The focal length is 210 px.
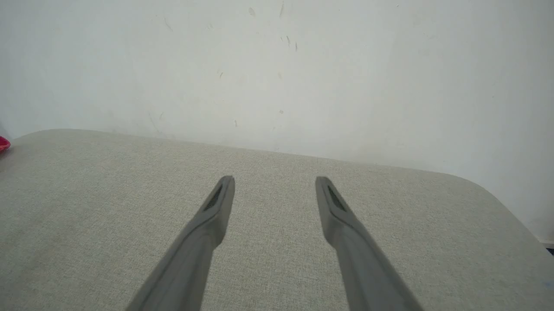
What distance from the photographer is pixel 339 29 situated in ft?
1.394

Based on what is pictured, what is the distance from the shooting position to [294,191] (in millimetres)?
330

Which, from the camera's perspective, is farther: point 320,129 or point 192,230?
point 320,129

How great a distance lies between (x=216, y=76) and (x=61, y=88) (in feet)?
1.758

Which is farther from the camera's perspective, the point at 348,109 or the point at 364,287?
the point at 348,109

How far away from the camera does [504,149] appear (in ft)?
1.623

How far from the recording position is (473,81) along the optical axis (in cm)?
43.0

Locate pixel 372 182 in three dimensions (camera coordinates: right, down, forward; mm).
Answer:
(166, 20, 370)

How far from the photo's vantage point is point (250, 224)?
0.877 ft

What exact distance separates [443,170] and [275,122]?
46.7 cm

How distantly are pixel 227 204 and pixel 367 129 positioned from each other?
0.517 metres

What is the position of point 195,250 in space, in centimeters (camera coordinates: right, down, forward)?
(-2.7, 2.6, 6.8)

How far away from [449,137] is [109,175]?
0.719 meters

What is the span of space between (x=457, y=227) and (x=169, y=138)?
725 millimetres

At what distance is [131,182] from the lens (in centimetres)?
32.6

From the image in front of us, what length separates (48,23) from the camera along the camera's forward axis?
20.48 inches

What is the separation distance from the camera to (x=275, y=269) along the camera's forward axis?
222 millimetres

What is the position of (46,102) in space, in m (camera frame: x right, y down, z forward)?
(-0.781, -0.233, 0.674)

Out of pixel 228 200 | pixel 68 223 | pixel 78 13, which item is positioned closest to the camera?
pixel 228 200

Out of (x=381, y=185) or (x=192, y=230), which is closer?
(x=192, y=230)

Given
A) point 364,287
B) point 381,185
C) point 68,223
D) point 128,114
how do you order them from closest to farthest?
point 364,287, point 68,223, point 381,185, point 128,114

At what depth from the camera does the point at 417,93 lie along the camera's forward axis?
1.524ft

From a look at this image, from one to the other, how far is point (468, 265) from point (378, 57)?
40.6cm
